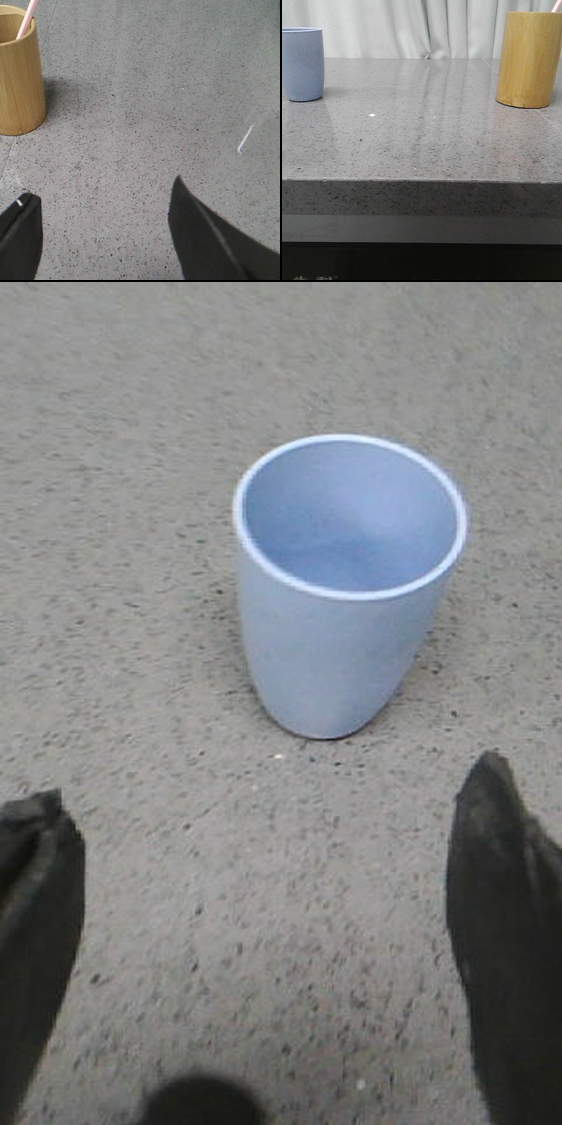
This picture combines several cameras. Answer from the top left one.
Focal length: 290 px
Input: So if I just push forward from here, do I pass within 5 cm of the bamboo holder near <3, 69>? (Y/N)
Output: N
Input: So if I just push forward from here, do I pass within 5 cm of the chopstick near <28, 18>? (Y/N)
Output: N
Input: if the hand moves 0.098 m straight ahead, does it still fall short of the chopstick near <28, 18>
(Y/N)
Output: Y
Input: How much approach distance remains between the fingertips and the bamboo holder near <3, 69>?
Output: 0.193 m
